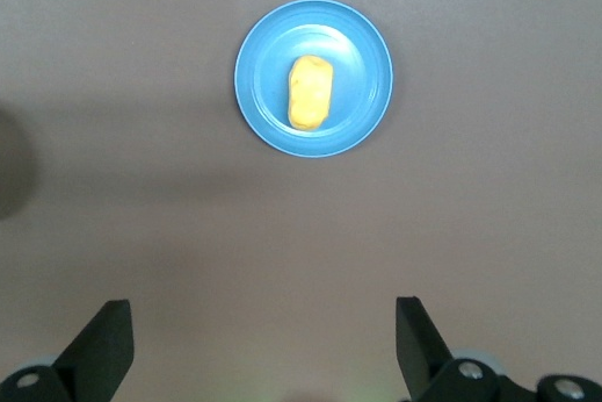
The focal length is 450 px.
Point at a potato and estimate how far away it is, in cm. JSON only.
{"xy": [312, 90], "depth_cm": 54.1}
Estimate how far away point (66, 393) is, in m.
0.103
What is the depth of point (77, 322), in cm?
66.9
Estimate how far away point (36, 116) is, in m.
0.601
